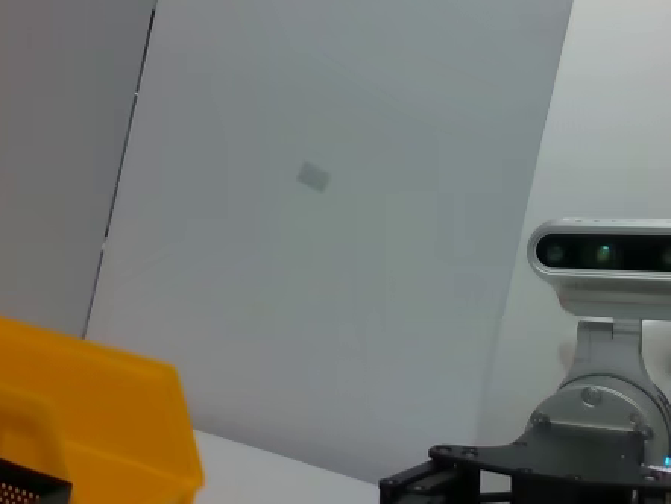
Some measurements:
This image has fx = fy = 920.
The camera is separated from the spot at pixel x=157, y=296 by 924 mm.
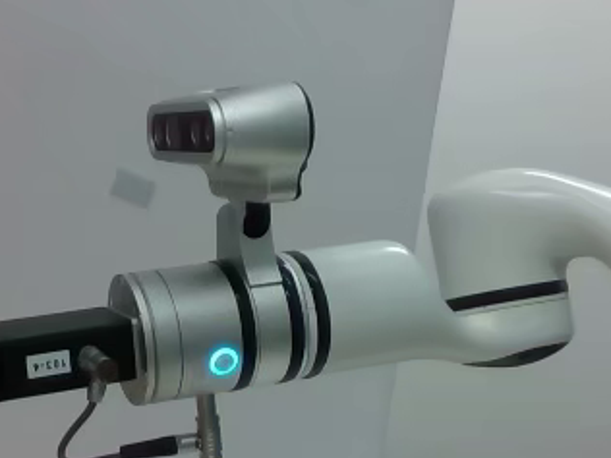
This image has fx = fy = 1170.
The camera is separated from the spot at pixel x=567, y=53 by 2320 mm.
